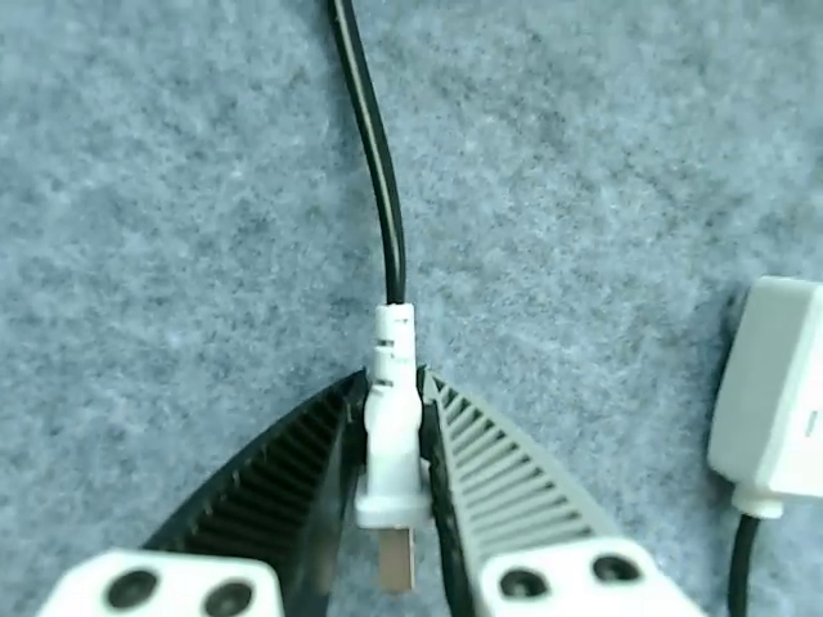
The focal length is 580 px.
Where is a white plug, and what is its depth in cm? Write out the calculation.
Location: (767, 427)
Edge pixels: (765, 277), (765, 517)
Apparent size = 517 - 277 = 240 px
Physical size ≈ 5.8 cm
Distance from the camera = focal length · physical size / apparent size = 580 · 5.8 / 240 = 14.0 cm
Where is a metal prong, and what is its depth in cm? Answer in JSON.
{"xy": [395, 543], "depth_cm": 11.2}
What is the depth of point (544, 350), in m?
0.133
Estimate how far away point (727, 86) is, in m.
0.141
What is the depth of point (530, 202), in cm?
13.0
